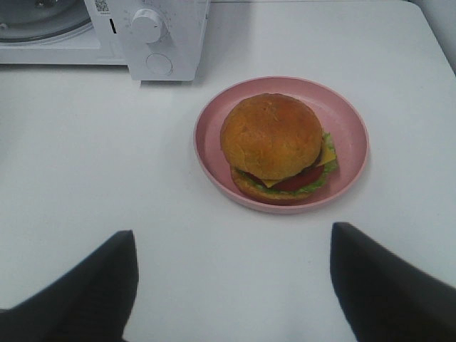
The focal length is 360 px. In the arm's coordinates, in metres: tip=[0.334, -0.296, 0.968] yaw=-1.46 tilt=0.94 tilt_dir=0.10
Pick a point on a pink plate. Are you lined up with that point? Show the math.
Pink plate: at (348, 115)
Where the gripper would land if lowered vertically: (214, 338)
Gap right in the picture: about 0.165 m
Gap up in the picture: about 0.250 m
Picture right, in the arm's axes = (cos(yaw), sin(yaw)) = (cos(-1.46), sin(-1.46)) = (0.111, -0.994)
Picture up, in the arm's axes = (-sin(yaw), cos(yaw)) = (0.994, 0.111)
Move = gap right * picture right + gap up * picture up = 0.165 * (0.111, -0.994) + 0.250 * (0.994, 0.111) = (0.267, -0.136) m
Target = tip + move = (0.334, -0.296) + (0.267, -0.136) = (0.601, -0.432) m
Length of the move = sqrt(0.267^2 + (-0.136)^2) = 0.300 m
Lined up (within 0.02 m)? 0.300 >= 0.02, so no
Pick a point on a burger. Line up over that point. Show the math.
Burger: at (274, 146)
Where the gripper would land if lowered vertically: (214, 338)
Gap right in the picture: about 0.052 m
Gap up in the picture: about 0.153 m
Picture right, in the arm's axes = (cos(yaw), sin(yaw)) = (cos(-1.46), sin(-1.46)) = (0.111, -0.994)
Picture up, in the arm's axes = (-sin(yaw), cos(yaw)) = (0.994, 0.111)
Move = gap right * picture right + gap up * picture up = 0.052 * (0.111, -0.994) + 0.153 * (0.994, 0.111) = (0.158, -0.035) m
Target = tip + move = (0.334, -0.296) + (0.158, -0.035) = (0.492, -0.331) m
Length of the move = sqrt(0.158^2 + (-0.035)^2) = 0.162 m
Lined up before moving (within 0.02 m)? 0.162 >= 0.02, so no
